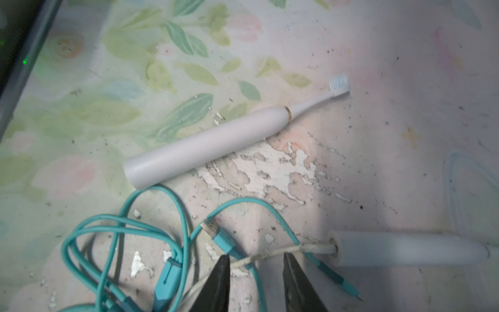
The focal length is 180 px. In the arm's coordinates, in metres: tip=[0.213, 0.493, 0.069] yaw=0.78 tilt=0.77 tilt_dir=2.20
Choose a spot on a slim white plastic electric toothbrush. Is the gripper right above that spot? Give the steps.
Slim white plastic electric toothbrush: at (155, 166)
Where the gripper would land: (243, 246)
Offset right in the picture ≈ -0.072 m
Offset up in the picture ≈ 0.056 m
Picture right, in the arm's axes = (cos(yaw), sin(yaw)) = (cos(0.78), sin(0.78)) = (0.711, 0.703)
Picture up, in the arm's axes = (-sin(yaw), cos(yaw)) = (-0.703, 0.711)
Move = offset right × picture right + offset up × picture up = -0.072 × (0.711, 0.703) + 0.056 × (-0.703, 0.711) = (-0.091, -0.011) m
Target = tip + move = (0.213, 0.493) + (-0.091, -0.011) = (0.122, 0.482) m
Distance to move = √((-0.091)² + (-0.011)²) = 0.092 m
Lined up (within 0.02 m)? 0.092 ≥ 0.02, so no
